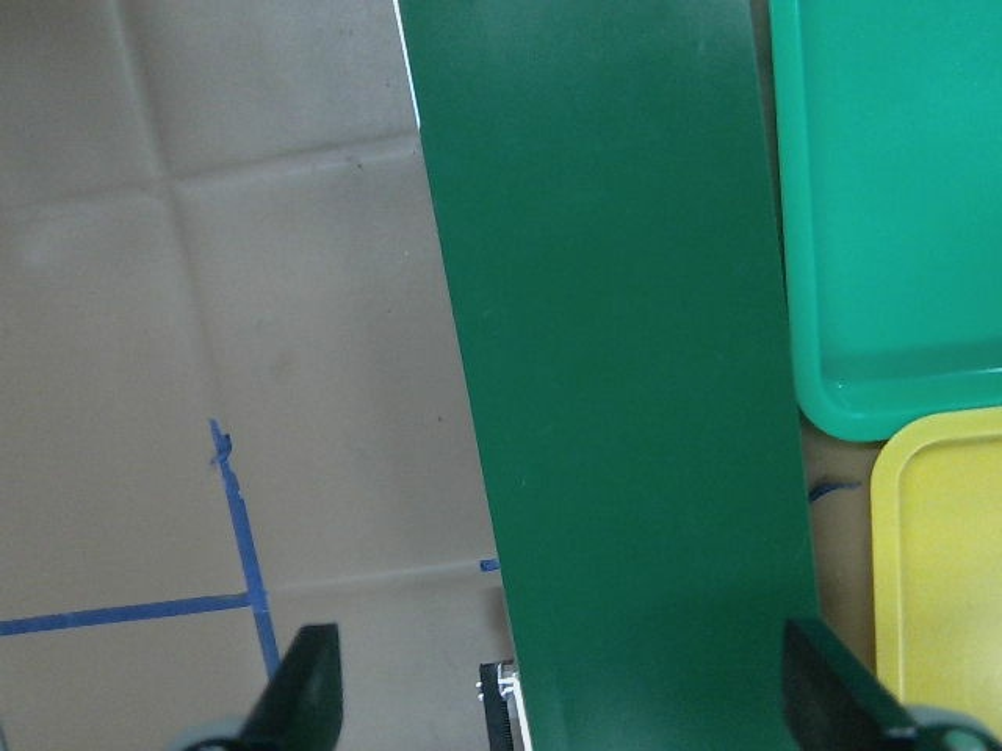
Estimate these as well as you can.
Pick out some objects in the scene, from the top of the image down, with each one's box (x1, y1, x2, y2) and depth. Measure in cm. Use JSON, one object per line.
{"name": "green board", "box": [401, 0, 816, 751], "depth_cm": 32.0}
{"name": "green plastic tray", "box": [770, 0, 1002, 440], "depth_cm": 37.3}
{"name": "yellow plastic tray", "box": [872, 408, 1002, 734], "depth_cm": 40.3}
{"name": "black and silver object", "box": [478, 660, 532, 751], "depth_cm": 38.9}

